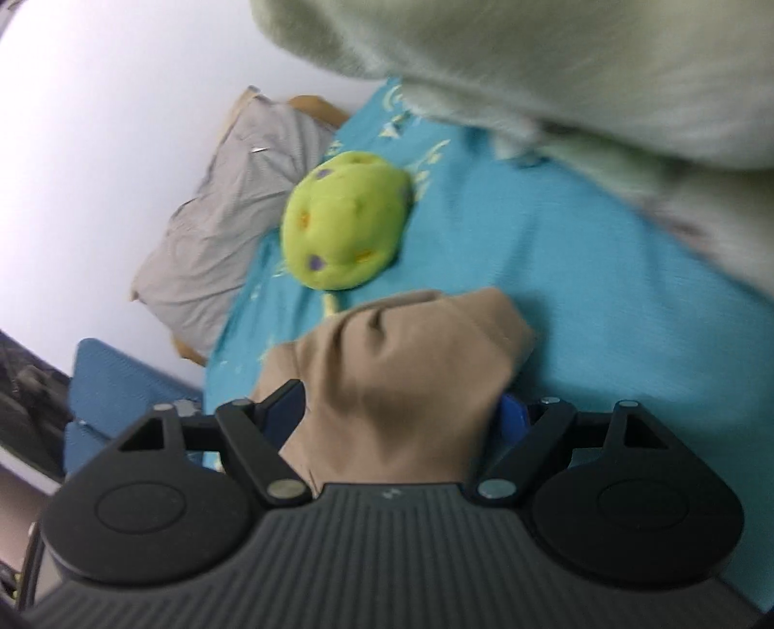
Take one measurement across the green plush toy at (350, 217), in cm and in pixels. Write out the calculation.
Actual span ≈ 14.1 cm
Edges: (288, 272), (405, 170)
Apparent span = √((405 − 288)² + (272 − 170)²) = 155 px
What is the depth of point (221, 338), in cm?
80.2
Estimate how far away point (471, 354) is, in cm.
11.9
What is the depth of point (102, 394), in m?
0.959
